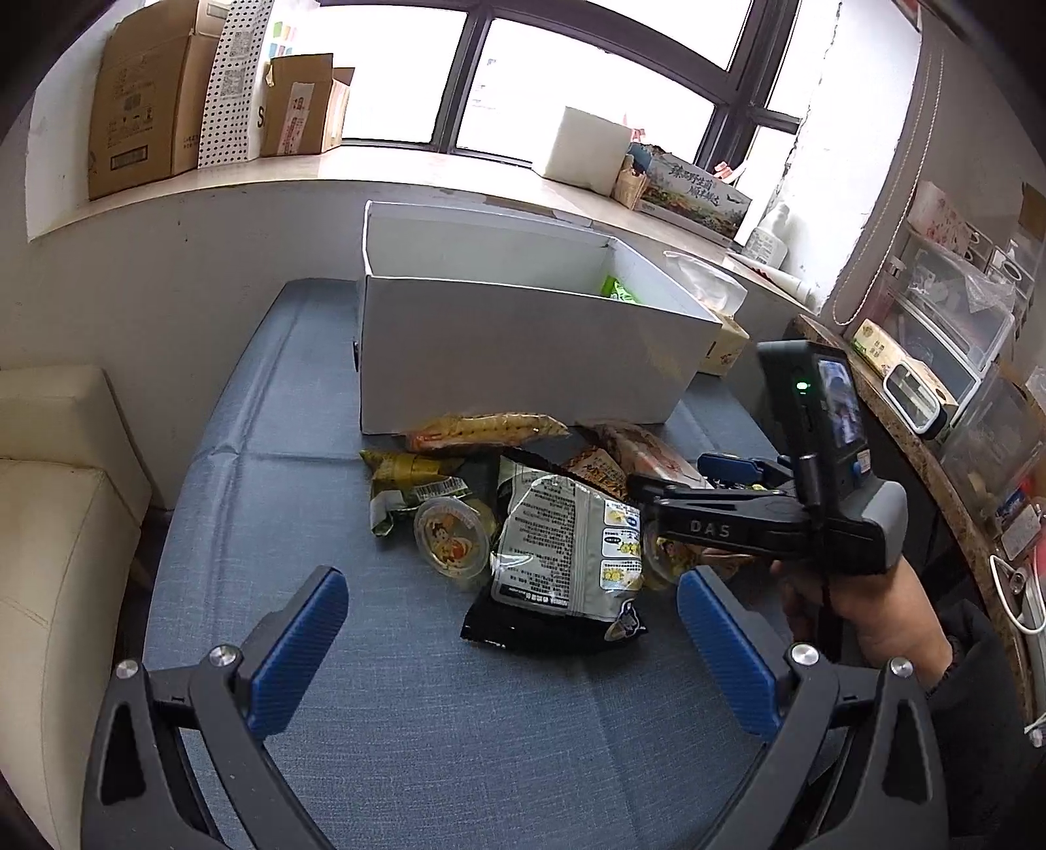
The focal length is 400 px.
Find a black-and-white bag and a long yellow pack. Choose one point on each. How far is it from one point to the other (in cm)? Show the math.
Black-and-white bag: at (562, 556), depth ≈ 20.4 cm
Long yellow pack: at (487, 431), depth ≈ 22.6 cm
Difference across the image ≈ 7.7 cm
Depth difference = 22.6 − 20.4 = 2.2 cm
Total distance = √(difference across the image² + depth difference²) = √(7.7² + 2.2²) = 8.0 cm
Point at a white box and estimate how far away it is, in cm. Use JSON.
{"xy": [516, 353], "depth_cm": 26.2}
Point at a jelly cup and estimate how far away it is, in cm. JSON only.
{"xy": [452, 539], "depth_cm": 21.3}
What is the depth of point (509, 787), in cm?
14.3
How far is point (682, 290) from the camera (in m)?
0.341
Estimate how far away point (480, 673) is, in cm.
18.4
